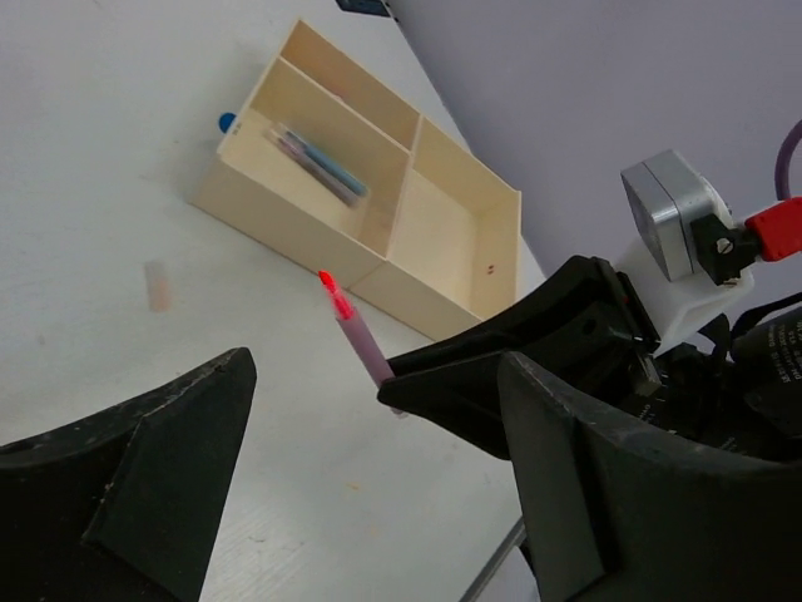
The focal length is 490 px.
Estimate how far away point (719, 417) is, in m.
0.235
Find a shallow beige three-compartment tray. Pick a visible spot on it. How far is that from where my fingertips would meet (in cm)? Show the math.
Where the fingertips would meet: at (373, 361), depth ≈ 14.9 cm
Shallow beige three-compartment tray: at (427, 247), depth ≈ 59.2 cm
Ahead = object depth - fingertip depth = 59.2 - 14.9 = 44.3 cm
Right of the fingertips ≈ 4.9 cm
Down from the fingertips ≈ -8.6 cm
Total distance = sqrt(ahead^2 + right^2 + down^2) = sqrt(44.3^2 + 4.9^2 + (-8.6)^2) = 45.4 cm
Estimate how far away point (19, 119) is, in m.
0.362
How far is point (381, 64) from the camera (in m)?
0.684
